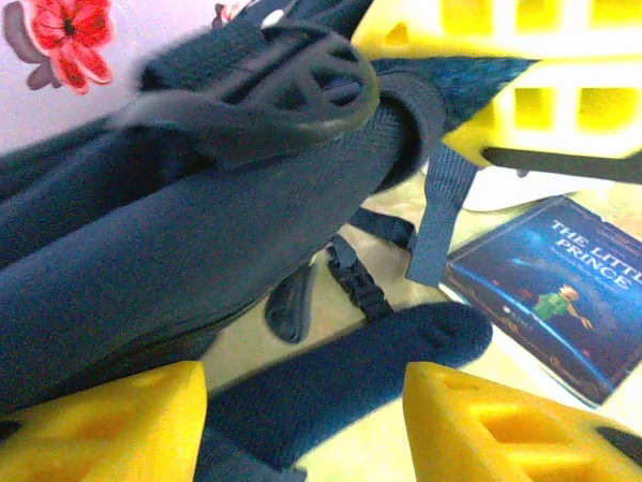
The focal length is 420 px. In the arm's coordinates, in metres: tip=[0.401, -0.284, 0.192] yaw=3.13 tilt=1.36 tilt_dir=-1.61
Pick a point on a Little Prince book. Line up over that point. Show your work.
Little Prince book: pixel (557, 283)
Where the gripper would land: (303, 355)
Gap right in the picture ~ 0.232 m
Gap up in the picture ~ 0.181 m
Picture right, in the arm's axes = (cos(yaw), sin(yaw)) = (cos(3.13), sin(3.13)) = (-1.000, 0.012)
Picture up, in the arm's axes = (-sin(yaw), cos(yaw)) = (-0.012, -1.000)
Move = gap right * picture right + gap up * picture up = 0.232 * (-1.000, 0.012) + 0.181 * (-0.012, -1.000) = (-0.234, -0.178) m
Target = tip + move = (0.401, -0.284) + (-0.234, -0.178) = (0.167, -0.462) m
Length of the move = sqrt((-0.234)**2 + (-0.178)**2) = 0.294 m
Lined up before moving (within 0.02 m)? 0.294 >= 0.02, so no
